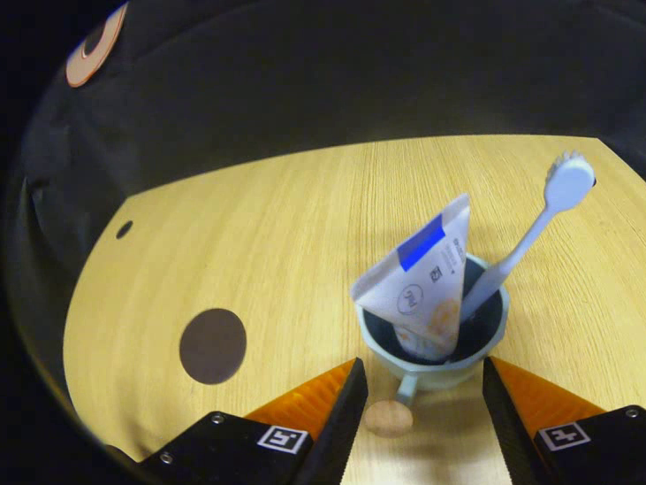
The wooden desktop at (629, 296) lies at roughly 136mm from the camera.
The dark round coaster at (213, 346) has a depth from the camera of 248mm.
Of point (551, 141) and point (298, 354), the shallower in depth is point (298, 354).
